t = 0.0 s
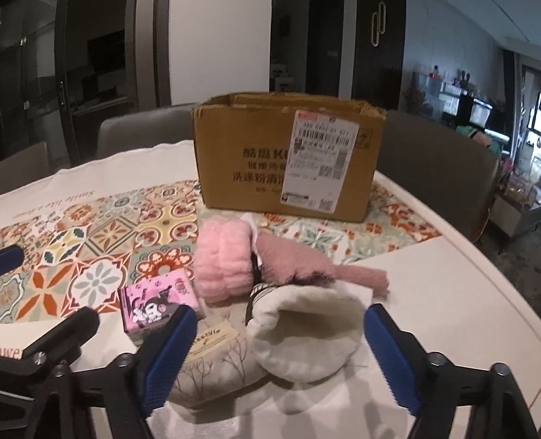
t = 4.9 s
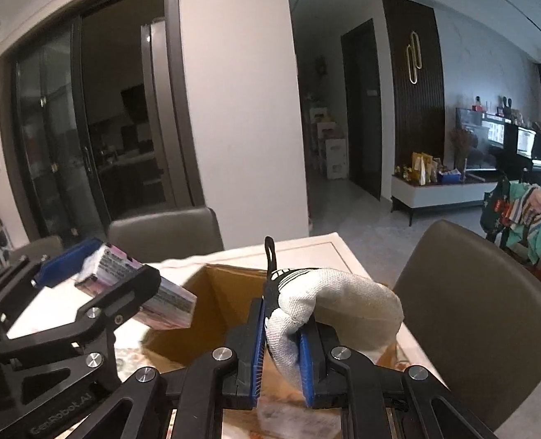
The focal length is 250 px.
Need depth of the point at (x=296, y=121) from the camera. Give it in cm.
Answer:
131.2
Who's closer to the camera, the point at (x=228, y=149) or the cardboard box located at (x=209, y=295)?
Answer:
cardboard box located at (x=209, y=295)
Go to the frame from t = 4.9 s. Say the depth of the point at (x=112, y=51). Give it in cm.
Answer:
247.4
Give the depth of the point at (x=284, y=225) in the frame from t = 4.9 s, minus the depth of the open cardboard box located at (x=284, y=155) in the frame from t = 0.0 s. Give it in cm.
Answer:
125.1
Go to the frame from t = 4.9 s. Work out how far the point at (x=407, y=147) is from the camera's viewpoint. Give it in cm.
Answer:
220.9
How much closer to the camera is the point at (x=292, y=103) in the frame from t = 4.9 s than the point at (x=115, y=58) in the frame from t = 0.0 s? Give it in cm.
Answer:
124.2
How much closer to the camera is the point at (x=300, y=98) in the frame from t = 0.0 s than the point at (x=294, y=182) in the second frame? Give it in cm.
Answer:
106.6
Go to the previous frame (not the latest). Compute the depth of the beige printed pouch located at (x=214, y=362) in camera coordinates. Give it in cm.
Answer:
14.5
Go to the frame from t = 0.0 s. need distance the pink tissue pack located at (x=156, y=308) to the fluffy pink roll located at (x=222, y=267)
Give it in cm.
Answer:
6.8
